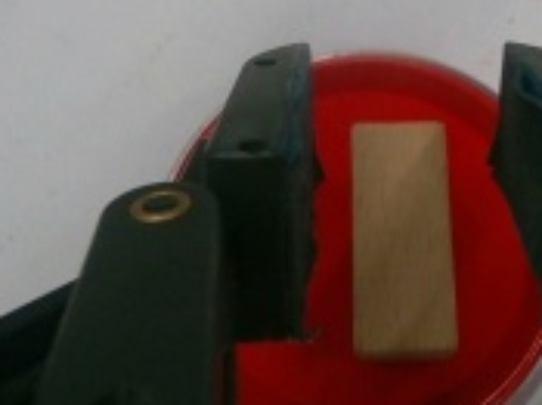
Please tell me the depth of the round red ink dish seen at (397, 403) as seen from the camera.
11.6cm.
Please tell me the depth of the spot at pixel (490, 387) as seen from the camera.
11.3cm.
Please tell me the depth of the small wooden block seen at (407, 239) as seen from the camera.
9.8cm.
Please tell me the depth of the spot at pixel (534, 171) as seen from the camera.
8.7cm.
Please tell me the depth of the spot at pixel (10, 159) as seen from the camera.
15.8cm.
Please tell me the depth of the spot at pixel (367, 323) as seen from the camera.
9.6cm.
Distance of the spot at pixel (26, 267) from the lens?
15.0cm.
